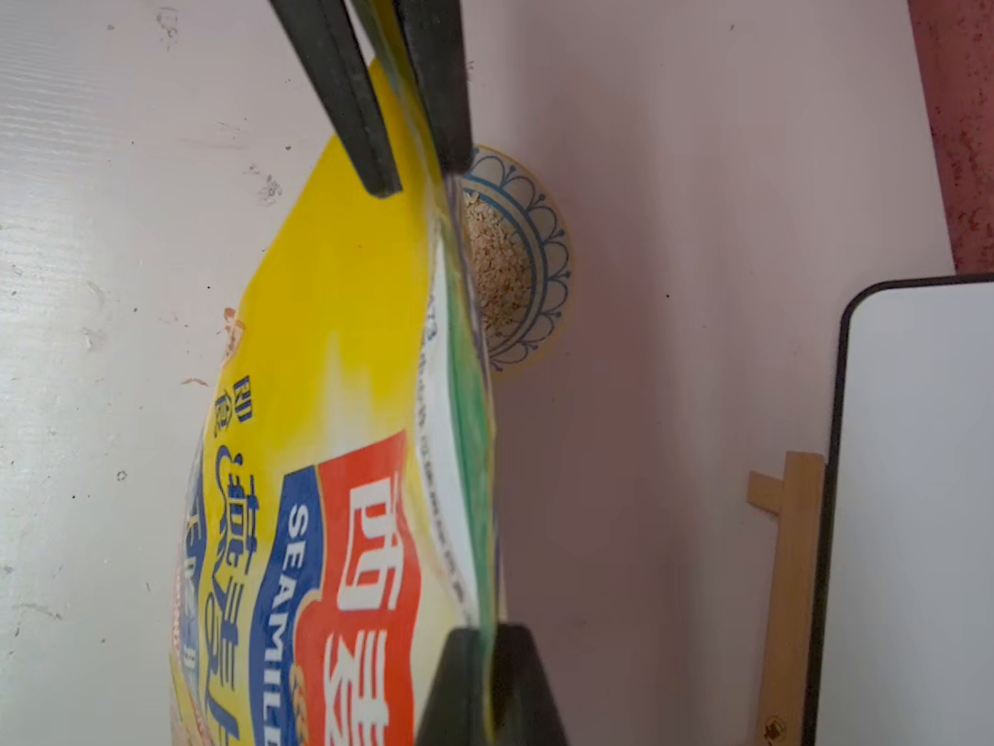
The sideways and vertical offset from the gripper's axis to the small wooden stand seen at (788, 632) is 16.0 cm right and 20.0 cm down.
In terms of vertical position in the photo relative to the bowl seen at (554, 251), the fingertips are further down.
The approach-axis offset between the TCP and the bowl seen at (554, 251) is 25.8 cm.
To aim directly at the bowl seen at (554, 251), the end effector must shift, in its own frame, down.
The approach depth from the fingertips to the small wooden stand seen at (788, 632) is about 16.1 cm.
